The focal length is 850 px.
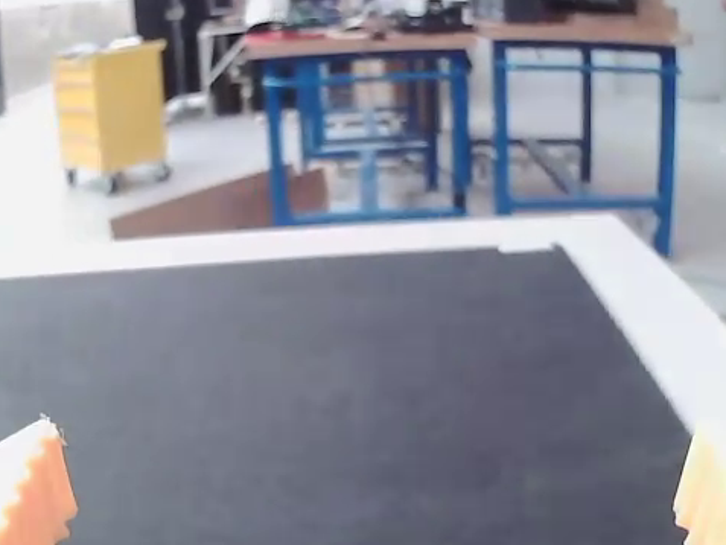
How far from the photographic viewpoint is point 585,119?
445.7cm

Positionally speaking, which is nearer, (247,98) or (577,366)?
(577,366)

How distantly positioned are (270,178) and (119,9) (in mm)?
4682

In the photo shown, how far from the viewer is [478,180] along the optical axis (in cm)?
440.1

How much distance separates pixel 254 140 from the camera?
19.329 feet

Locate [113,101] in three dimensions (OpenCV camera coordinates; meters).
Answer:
(-1.405, -0.981, 4.464)

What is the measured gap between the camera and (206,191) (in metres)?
3.241

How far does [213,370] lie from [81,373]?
0.403 feet

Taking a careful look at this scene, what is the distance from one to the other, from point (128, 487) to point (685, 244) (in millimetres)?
3593

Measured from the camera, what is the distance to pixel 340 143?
4592 millimetres

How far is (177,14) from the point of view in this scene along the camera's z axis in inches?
234.01

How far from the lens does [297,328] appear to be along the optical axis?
780mm

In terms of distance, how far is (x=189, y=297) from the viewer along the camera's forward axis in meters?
0.875

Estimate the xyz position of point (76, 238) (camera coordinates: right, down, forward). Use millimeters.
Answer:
(-1385, -178, 3863)

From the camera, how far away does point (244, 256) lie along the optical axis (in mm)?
1021

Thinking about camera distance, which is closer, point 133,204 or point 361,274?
point 361,274

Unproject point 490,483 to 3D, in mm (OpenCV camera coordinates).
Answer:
(81, 133, 516)

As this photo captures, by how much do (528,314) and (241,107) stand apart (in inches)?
245.57

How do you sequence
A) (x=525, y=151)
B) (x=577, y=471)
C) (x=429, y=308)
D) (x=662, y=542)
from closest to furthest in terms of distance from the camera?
1. (x=662, y=542)
2. (x=577, y=471)
3. (x=429, y=308)
4. (x=525, y=151)

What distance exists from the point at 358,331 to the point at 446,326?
0.081 metres

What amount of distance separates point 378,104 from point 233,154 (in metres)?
1.008

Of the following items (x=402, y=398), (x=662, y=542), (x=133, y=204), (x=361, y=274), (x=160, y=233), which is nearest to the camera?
(x=662, y=542)

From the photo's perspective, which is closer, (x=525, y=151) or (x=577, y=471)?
(x=577, y=471)
